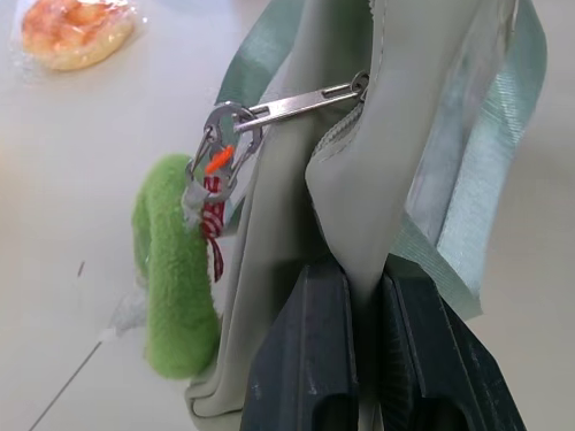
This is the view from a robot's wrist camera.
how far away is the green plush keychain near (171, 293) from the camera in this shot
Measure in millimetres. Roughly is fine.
127 millimetres
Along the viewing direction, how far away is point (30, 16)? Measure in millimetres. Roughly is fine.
420 millimetres
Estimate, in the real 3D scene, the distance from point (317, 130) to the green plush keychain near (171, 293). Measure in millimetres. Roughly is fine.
64 millimetres
